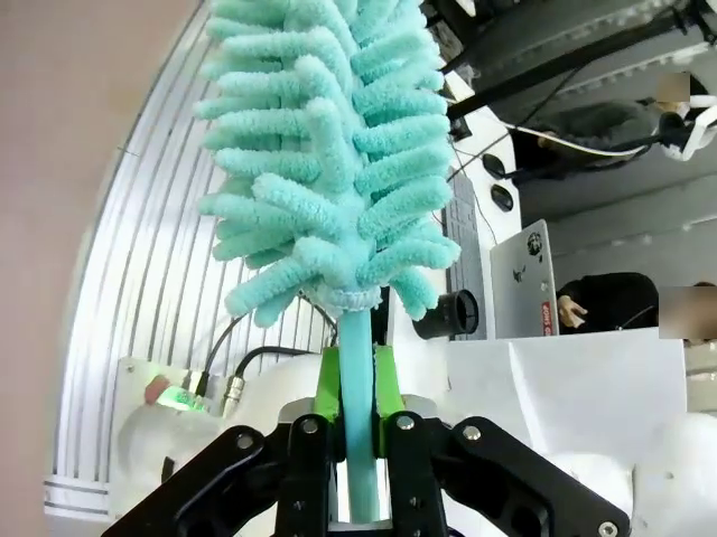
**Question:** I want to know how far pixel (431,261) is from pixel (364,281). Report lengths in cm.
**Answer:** around 1.8 centimetres

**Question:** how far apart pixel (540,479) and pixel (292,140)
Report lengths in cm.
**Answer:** around 10.2 centimetres

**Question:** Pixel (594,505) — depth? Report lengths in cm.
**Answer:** around 7.0 centimetres

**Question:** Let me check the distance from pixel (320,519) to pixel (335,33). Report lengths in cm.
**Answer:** around 11.5 centimetres

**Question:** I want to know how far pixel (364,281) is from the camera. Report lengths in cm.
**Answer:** around 10.4 centimetres

